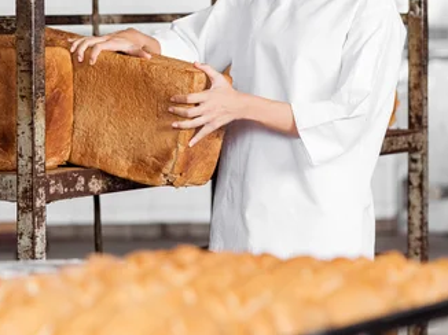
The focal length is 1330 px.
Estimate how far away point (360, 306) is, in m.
1.373
